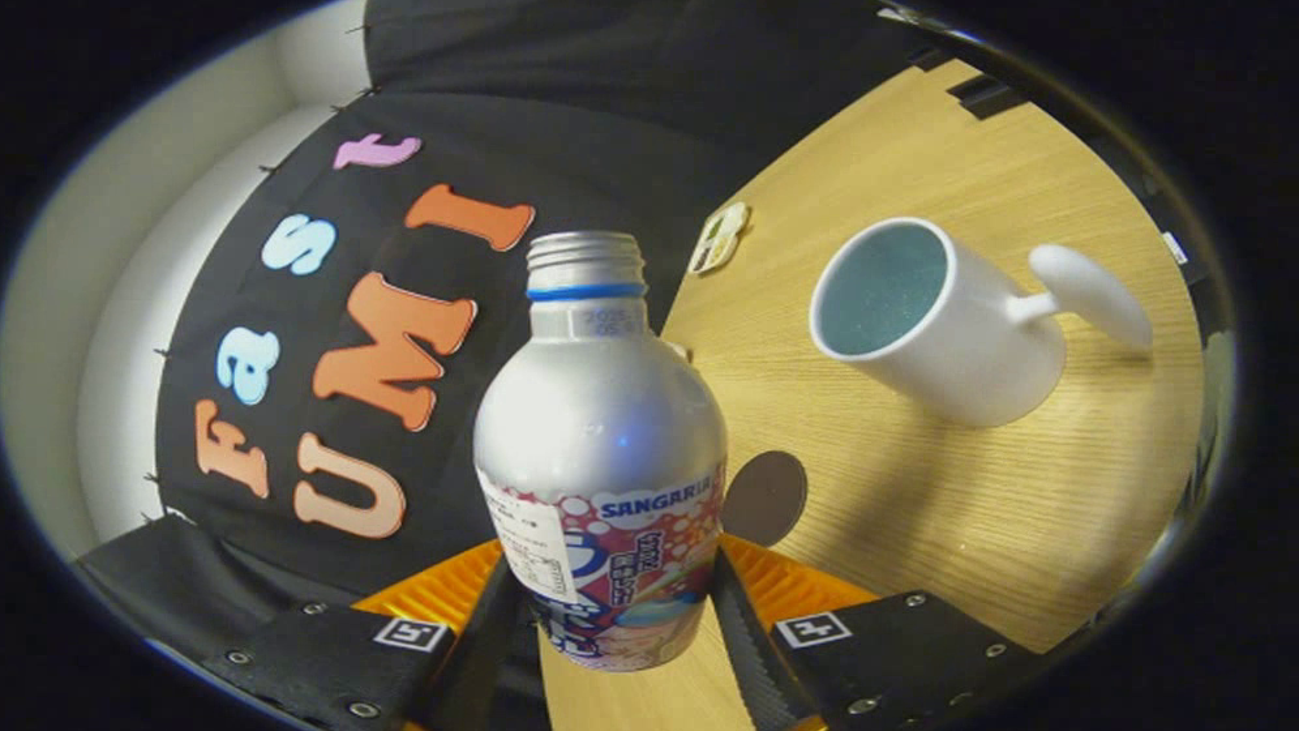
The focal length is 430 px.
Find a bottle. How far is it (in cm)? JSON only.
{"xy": [597, 427], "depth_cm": 8.4}
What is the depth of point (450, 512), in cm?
76.8
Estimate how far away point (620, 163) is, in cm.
74.3
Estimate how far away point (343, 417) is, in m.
0.74
